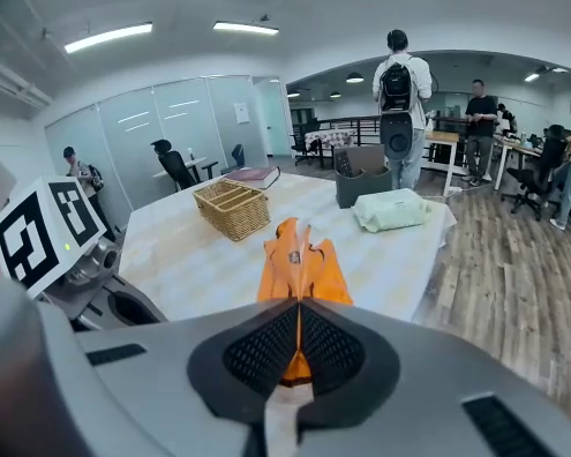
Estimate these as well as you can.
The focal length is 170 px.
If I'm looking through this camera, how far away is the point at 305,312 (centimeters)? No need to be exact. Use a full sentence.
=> Judging by eye, the point at 305,312 is 10 centimetres from the camera.
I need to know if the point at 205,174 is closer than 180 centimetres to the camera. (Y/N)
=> N
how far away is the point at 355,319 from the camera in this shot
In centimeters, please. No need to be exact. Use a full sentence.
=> The z-distance from the camera to the point at 355,319 is 8 centimetres.
